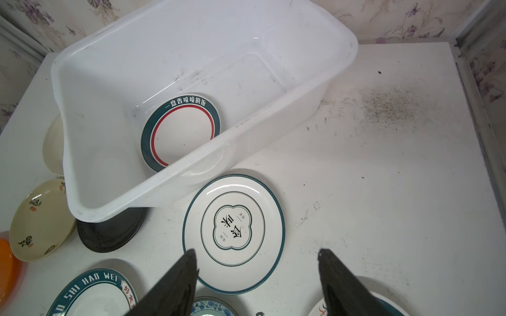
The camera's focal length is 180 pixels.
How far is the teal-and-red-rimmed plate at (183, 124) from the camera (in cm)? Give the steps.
Actual size ≈ 17.7 cm
Edge pixels: (141, 149), (213, 105)
Apparent size = √((213 − 141)² + (149 − 105)²) = 84 px
Distance from the camera = focal length × actual size / apparent size = 180 × 17.7 / 84 = 37.9 cm
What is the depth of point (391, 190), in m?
0.31
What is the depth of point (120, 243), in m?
0.32
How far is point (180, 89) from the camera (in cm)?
43.4
